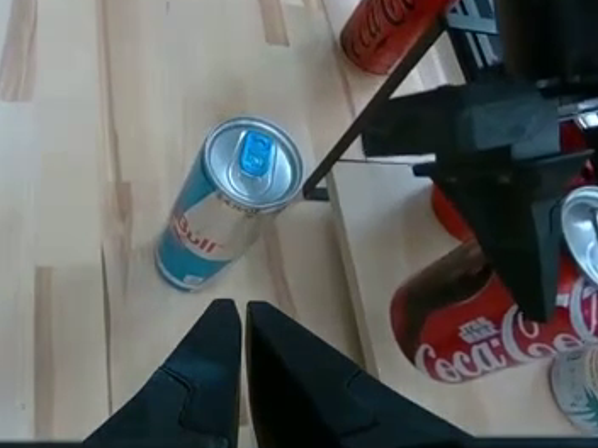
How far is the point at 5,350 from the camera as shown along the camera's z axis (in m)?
0.305

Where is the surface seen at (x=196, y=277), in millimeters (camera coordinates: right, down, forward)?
(-66, 34, 344)

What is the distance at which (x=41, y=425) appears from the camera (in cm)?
29.7

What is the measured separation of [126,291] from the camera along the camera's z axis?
13.85 inches

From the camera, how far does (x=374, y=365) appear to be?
1.168 ft

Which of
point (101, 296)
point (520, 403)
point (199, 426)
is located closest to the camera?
point (199, 426)

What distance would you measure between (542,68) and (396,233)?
7.56 inches

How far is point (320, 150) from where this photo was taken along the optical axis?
0.470 m

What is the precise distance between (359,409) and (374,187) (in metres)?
0.355

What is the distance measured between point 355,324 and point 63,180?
0.233 m

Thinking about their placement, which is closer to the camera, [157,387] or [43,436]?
[157,387]

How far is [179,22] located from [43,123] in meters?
0.159

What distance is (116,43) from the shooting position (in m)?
0.435

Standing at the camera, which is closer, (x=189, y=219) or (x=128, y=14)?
(x=189, y=219)

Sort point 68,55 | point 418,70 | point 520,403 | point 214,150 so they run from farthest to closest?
point 418,70
point 68,55
point 520,403
point 214,150

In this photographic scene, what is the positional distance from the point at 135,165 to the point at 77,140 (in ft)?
0.150

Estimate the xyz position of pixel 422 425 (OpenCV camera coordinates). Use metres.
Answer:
(0.013, 0.022, 0.064)

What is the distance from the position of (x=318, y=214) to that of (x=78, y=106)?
0.202m

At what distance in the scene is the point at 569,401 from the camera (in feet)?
1.264

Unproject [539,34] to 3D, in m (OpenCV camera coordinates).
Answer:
(0.087, -0.070, 0.223)

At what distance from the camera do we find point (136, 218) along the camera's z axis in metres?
0.377

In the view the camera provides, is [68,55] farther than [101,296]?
Yes

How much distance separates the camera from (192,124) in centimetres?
43.0
